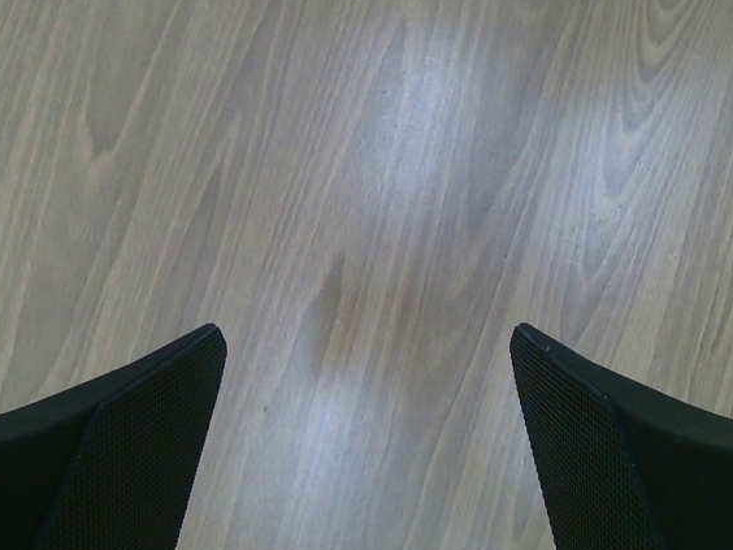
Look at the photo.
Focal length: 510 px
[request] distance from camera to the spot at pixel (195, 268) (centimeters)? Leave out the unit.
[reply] 28.5
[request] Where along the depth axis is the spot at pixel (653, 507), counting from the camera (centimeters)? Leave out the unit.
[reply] 7.0
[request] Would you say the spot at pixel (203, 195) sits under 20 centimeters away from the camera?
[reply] No.
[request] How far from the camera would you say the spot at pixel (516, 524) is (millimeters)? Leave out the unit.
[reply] 267
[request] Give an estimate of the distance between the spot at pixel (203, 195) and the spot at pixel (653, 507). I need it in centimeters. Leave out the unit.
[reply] 26.5
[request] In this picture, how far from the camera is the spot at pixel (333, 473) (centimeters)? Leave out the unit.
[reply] 27.5
